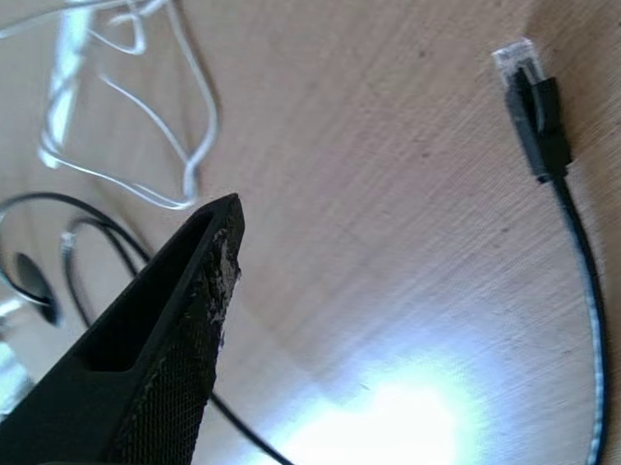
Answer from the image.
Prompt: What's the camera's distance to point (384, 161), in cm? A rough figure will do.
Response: 23

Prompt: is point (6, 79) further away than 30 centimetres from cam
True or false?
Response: true

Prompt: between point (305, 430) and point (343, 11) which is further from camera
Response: point (305, 430)

